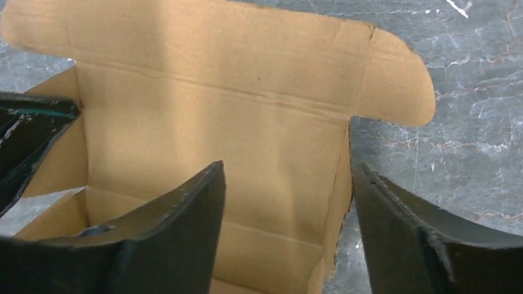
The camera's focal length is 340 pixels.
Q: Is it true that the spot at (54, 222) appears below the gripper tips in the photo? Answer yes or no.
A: Yes.
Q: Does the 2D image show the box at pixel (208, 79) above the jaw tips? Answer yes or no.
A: Yes.
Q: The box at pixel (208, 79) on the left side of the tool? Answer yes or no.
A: Yes.
